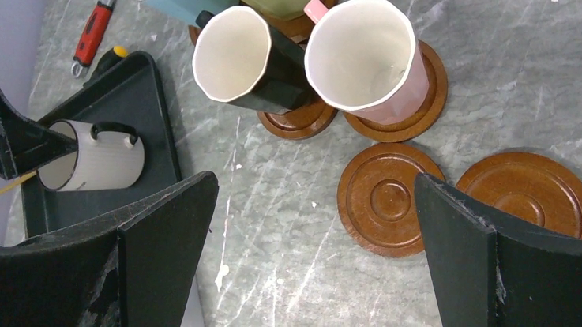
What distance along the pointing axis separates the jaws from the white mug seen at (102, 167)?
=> 16.4 cm
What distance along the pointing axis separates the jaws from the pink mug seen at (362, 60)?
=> 17.2 cm
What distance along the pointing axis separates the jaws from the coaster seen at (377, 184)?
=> 10.1 cm
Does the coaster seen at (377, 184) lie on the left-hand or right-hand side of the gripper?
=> right
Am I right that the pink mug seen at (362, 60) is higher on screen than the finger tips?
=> yes
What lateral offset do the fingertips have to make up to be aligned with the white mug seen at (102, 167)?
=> 28.1 cm to the left
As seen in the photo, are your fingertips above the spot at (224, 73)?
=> no
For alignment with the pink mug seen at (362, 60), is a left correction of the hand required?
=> no
